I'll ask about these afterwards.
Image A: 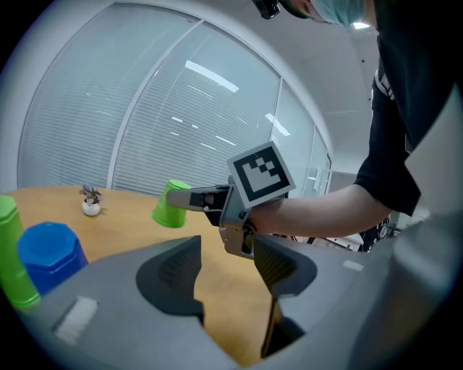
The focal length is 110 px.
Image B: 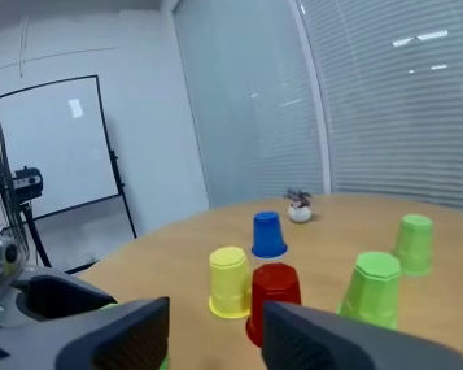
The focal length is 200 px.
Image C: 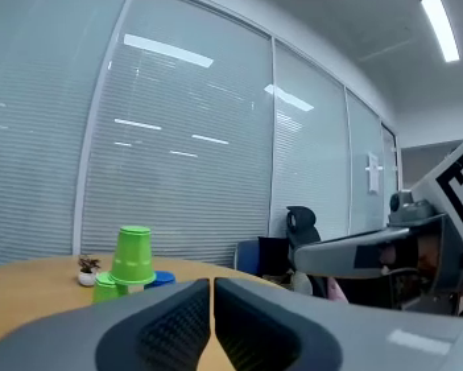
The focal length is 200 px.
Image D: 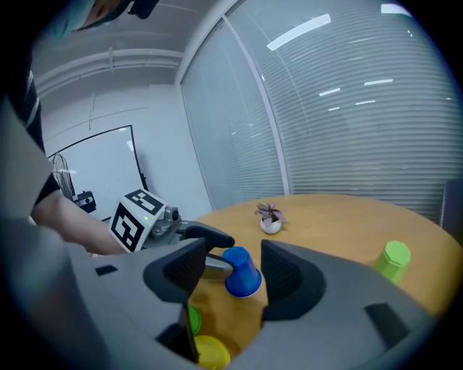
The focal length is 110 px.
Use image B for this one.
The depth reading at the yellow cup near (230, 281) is 22 cm.
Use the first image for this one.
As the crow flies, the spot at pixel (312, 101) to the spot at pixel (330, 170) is 234 cm.
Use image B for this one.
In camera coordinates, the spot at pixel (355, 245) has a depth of 35 cm.
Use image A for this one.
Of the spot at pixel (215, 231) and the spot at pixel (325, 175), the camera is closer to the spot at pixel (215, 231).
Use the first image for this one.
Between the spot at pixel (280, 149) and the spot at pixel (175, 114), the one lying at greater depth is the spot at pixel (280, 149).
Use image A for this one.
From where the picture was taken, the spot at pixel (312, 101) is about 152 cm away.
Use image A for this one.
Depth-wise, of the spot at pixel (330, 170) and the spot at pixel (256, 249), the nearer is the spot at pixel (256, 249).
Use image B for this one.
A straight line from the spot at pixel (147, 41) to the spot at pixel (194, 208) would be 169 cm long.
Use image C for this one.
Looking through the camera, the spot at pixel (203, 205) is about 107 cm away.
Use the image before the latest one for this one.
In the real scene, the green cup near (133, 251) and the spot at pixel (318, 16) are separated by 310 cm, point to point.
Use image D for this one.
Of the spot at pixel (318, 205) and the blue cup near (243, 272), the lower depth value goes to the blue cup near (243, 272).
